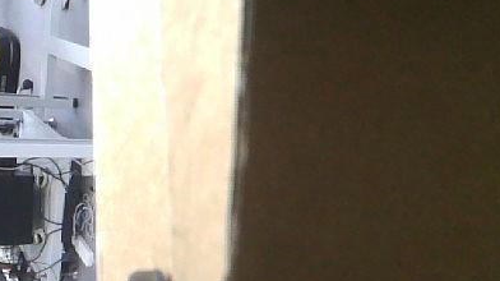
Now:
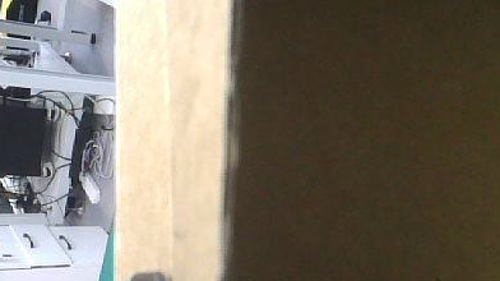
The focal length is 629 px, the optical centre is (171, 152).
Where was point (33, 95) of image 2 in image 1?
[20, 163]
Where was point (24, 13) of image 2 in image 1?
[6, 83]
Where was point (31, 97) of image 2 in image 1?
[18, 166]
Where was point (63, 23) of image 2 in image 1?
[44, 90]
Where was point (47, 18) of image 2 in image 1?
[29, 86]
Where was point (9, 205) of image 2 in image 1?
[3, 275]
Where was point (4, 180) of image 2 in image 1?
out of view
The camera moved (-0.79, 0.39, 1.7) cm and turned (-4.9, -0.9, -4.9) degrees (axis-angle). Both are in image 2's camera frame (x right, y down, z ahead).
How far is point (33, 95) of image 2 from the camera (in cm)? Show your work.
Match in image 1: (20, 163)
Lens distortion: small
With the camera's turn undone = (20, 163) rotated by (4.9, 0.9, 4.9) degrees = (32, 97)
Parallax in y = 97 − 95 = 2 px, too small to triangulate
Estimated depth ≈ 306.1 cm
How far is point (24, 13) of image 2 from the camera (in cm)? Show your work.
Match in image 1: (6, 83)
Lens distortion: small
With the camera's turn undone = (6, 83) rotated by (4.9, 0.9, 4.9) degrees = (23, 15)
Parallax in y = 15 − 13 = 2 px, too small to triangulate
Estimated depth ≈ 352.3 cm
